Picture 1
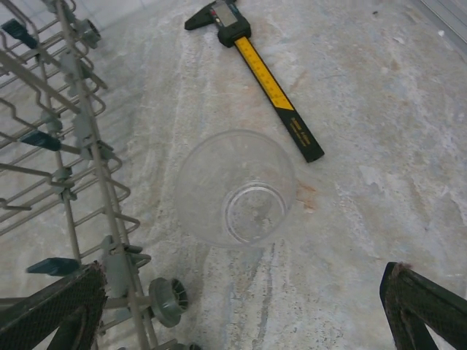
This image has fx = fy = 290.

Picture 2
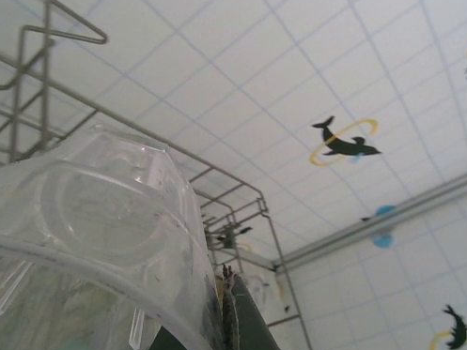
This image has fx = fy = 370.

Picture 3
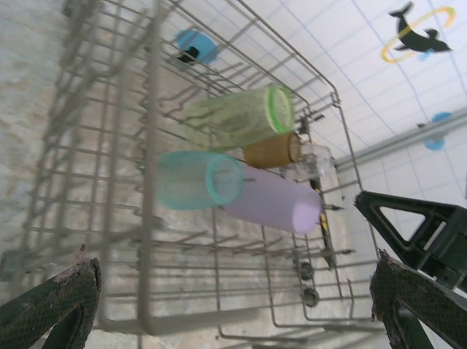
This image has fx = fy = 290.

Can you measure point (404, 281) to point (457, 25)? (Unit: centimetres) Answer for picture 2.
56.8
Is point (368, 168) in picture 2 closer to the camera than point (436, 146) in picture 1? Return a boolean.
False
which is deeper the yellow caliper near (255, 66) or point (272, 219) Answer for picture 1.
yellow caliper near (255, 66)
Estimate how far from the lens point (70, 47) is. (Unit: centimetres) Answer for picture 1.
24.9
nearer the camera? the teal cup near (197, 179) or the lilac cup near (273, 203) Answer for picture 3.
teal cup
